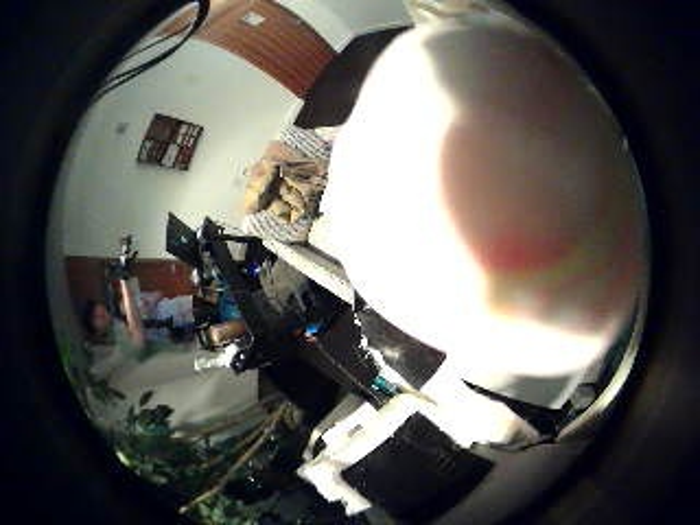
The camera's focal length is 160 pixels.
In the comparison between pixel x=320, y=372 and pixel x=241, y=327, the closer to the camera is pixel x=241, y=327.
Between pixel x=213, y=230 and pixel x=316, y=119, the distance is 180.6 centimetres.
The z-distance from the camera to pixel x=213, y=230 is 92.5 centimetres.
